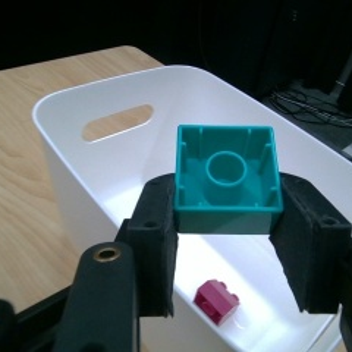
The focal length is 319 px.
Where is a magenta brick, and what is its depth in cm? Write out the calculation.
Pixel: (217, 299)
Opposite edges: (201, 285), (230, 314)
Span in pixels = sqrt((230 - 201)**2 + (314 - 285)**2) = 41 px
Actual span ~ 3.4 cm
Depth = focal length * actual span / span in pixels = 319 * 3.4 / 41 = 26.5 cm
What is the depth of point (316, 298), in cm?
7.6
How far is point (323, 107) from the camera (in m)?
2.05
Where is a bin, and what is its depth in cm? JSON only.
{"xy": [72, 117], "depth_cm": 27.5}
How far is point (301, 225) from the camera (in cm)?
7.7
